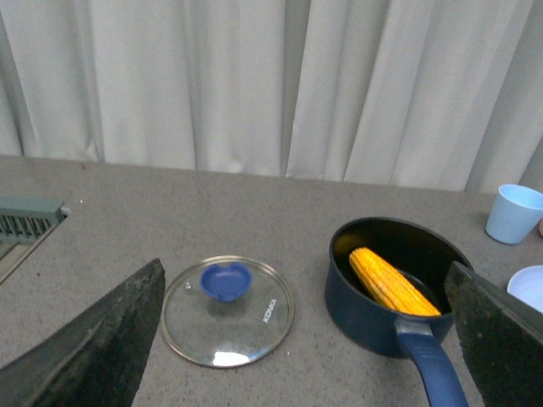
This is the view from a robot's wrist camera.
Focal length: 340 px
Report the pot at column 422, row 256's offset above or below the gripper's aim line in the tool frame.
Move 22.1cm down.

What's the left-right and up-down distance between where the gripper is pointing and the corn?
12.8cm to the right and 21.4cm down, roughly.

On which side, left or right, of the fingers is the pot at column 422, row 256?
Right.

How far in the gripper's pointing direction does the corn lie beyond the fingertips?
Looks like 22.8cm.

